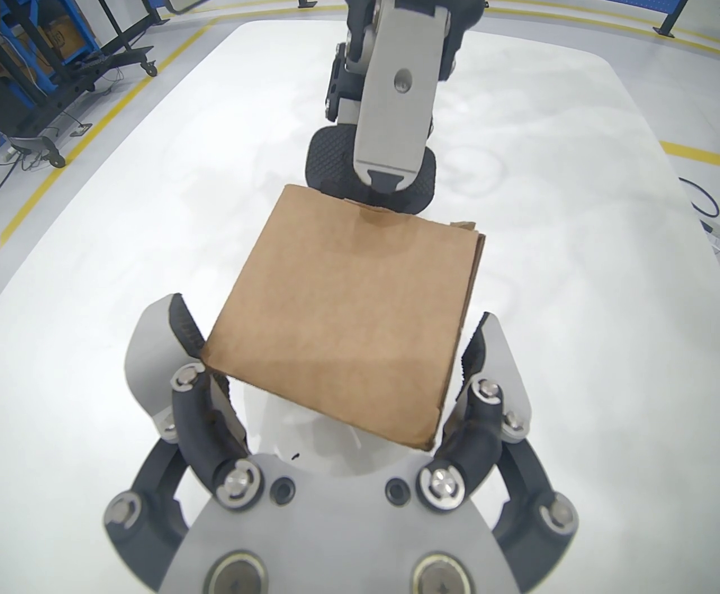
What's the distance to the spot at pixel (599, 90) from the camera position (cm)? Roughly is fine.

31 cm.

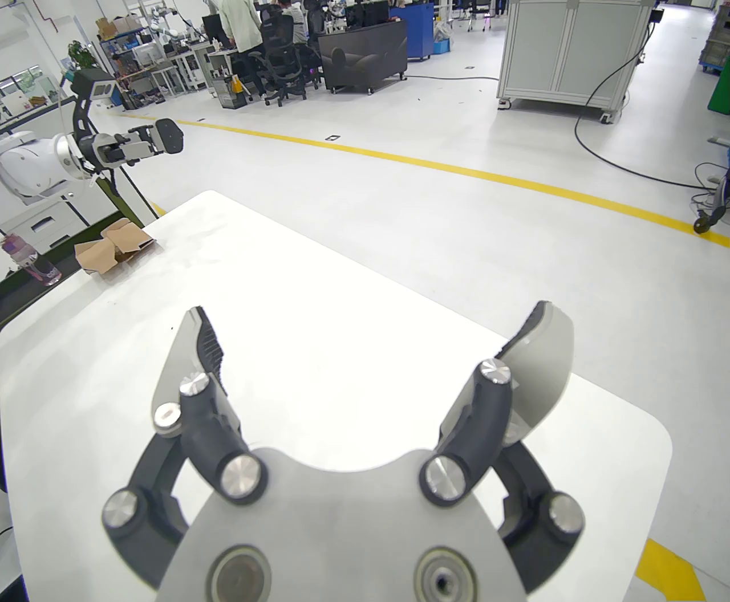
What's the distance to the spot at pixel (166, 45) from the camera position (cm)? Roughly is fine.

267 cm.

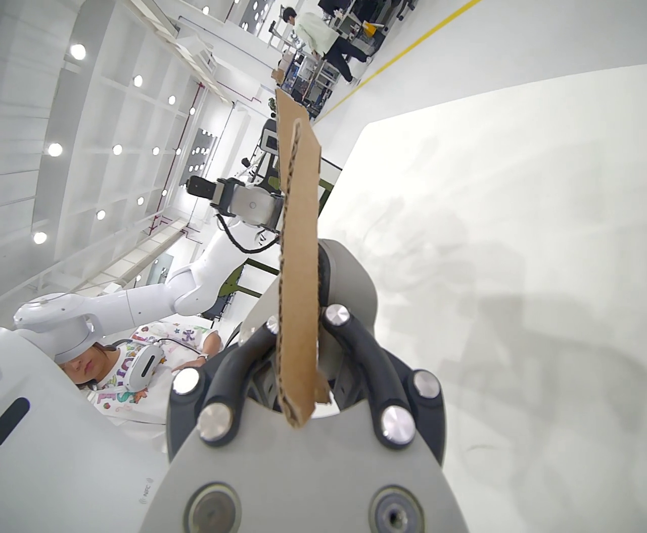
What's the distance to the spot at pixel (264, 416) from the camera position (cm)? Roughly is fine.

6 cm.

